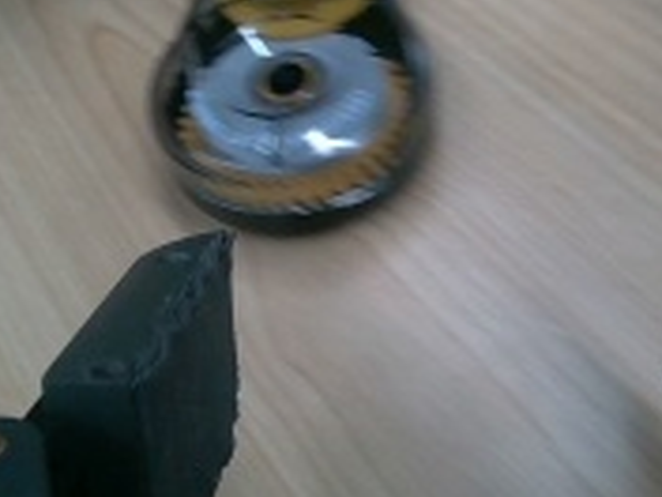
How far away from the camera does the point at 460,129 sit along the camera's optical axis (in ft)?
0.48

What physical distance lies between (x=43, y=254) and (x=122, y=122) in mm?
31

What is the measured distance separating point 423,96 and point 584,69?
3.4 cm

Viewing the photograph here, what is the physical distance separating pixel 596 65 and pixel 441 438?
78mm

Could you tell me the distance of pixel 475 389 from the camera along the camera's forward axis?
11.9cm

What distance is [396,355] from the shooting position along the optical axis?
0.408 ft

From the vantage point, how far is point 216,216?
0.470ft

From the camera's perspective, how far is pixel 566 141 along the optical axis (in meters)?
0.14

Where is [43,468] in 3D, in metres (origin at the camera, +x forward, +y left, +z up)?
(0.062, 0.021, -0.016)

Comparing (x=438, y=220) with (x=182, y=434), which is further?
(x=438, y=220)

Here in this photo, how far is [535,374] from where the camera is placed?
0.12 m

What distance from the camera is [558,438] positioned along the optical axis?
0.373ft

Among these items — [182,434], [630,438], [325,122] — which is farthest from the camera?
[325,122]

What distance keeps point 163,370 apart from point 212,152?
68 mm

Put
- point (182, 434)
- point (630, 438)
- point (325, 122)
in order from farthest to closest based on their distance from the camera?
point (325, 122)
point (630, 438)
point (182, 434)

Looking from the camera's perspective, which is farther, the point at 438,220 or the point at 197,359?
the point at 438,220

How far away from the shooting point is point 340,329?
128 mm

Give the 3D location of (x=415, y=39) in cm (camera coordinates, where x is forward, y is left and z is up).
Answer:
(14.7, -1.6, 3.8)

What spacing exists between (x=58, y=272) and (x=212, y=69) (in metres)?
0.04

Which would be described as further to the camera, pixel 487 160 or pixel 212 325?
pixel 487 160

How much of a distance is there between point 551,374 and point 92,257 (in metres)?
0.08

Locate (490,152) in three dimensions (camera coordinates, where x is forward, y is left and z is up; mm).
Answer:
(143, -28, 17)

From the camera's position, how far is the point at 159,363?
7.1 centimetres
